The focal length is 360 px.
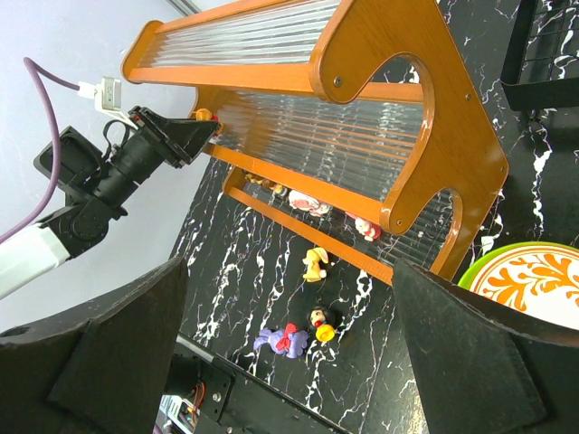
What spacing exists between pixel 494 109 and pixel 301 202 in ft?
0.93

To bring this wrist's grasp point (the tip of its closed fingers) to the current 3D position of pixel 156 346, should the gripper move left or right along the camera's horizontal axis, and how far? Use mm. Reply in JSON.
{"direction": "left", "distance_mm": 43}

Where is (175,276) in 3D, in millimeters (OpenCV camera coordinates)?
(-44, 21, 134)

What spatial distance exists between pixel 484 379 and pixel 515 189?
0.39m

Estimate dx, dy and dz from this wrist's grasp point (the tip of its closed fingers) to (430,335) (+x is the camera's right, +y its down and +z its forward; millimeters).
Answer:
(44, 16, -41)

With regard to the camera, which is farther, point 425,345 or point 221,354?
point 221,354

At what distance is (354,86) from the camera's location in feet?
0.73

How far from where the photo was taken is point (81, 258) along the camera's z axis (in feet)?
2.48

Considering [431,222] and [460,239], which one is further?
[431,222]

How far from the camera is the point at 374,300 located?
46.2 centimetres

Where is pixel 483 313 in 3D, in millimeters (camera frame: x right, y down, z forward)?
(46, 23, 86)

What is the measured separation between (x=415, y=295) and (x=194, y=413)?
59.2 cm

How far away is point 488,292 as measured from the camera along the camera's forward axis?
338 millimetres

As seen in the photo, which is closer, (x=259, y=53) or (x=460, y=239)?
(x=259, y=53)

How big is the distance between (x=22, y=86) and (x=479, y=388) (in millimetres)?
856

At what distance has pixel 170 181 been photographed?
87.8 cm

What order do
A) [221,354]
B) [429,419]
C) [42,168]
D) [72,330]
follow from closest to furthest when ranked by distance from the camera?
1. [72,330]
2. [429,419]
3. [42,168]
4. [221,354]

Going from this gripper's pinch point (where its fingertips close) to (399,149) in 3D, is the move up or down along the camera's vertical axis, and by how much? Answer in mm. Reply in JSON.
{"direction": "up", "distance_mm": 88}

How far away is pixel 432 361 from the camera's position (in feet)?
0.35

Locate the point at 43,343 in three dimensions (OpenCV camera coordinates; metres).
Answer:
(-0.046, 0.023, 0.065)

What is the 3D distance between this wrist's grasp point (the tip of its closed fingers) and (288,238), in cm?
46.0

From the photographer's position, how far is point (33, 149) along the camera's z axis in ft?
2.24

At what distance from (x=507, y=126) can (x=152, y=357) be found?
0.48m

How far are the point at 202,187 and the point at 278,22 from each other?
0.62m

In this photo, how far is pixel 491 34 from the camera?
50.3 centimetres

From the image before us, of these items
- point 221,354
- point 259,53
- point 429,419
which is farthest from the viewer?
point 221,354

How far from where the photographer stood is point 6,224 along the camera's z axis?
66.4cm
